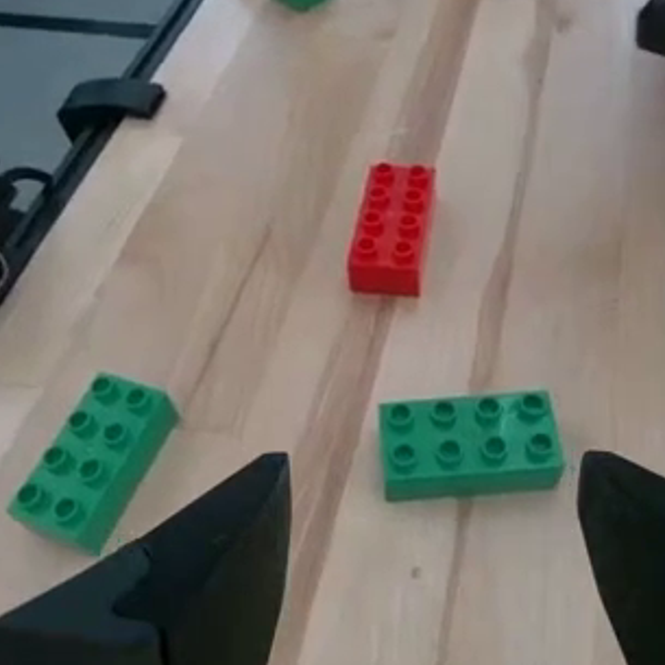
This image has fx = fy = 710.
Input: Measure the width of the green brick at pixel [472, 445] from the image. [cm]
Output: 3.5 centimetres
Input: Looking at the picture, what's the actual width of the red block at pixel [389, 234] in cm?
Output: 3.2 centimetres
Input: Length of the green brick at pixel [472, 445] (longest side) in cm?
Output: 6.2 centimetres
